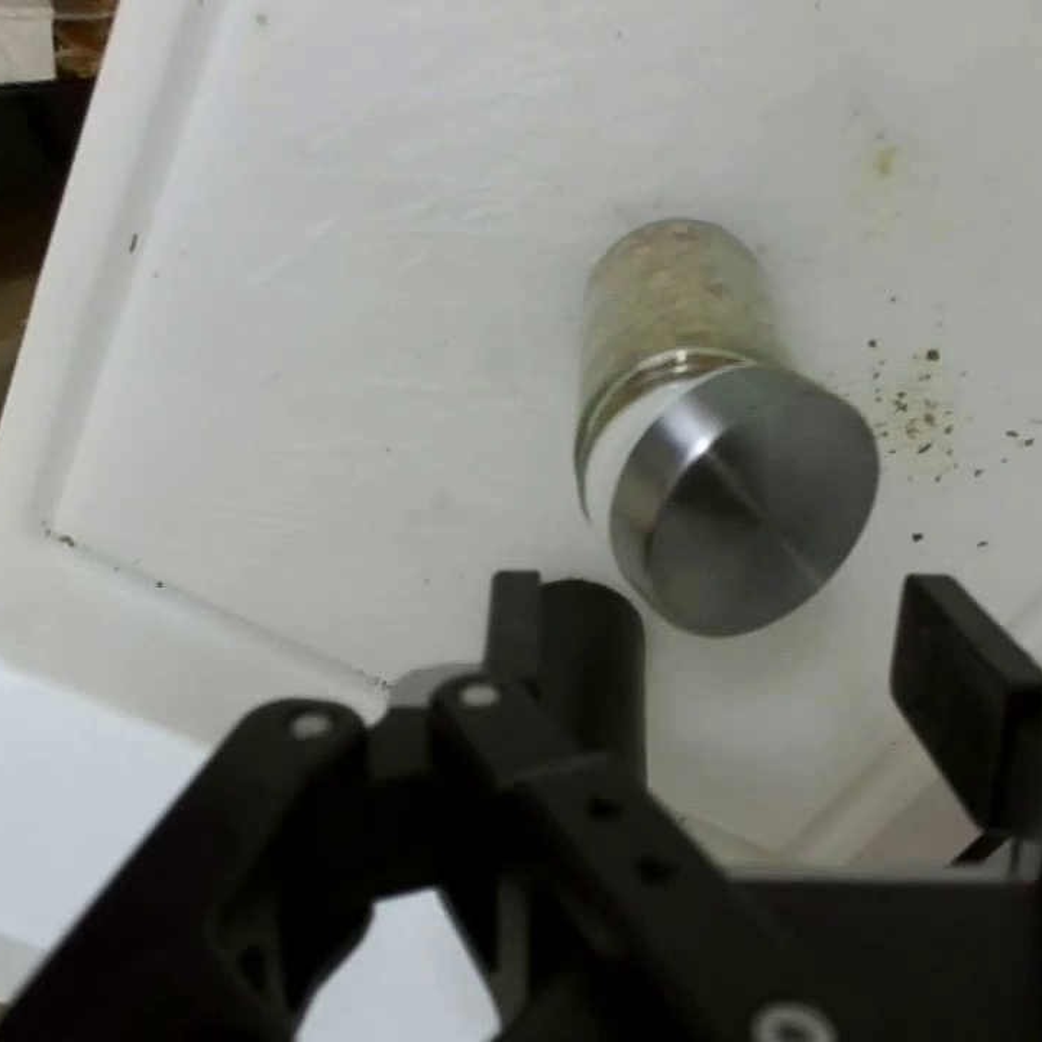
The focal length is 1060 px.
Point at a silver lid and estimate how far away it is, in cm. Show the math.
Position in the image: (748, 475)
Edges: (648, 600), (837, 397)
Span in pixels = sqrt((837 - 648)^2 + (600 - 397)^2) = 277 px
Real span ≈ 4.2 cm
Depth = focal length * real span / span in pixels = 1060 * 4.2 / 277 = 16.1 cm
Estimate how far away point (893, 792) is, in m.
0.328
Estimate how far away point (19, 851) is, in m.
0.311
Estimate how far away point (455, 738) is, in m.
0.115
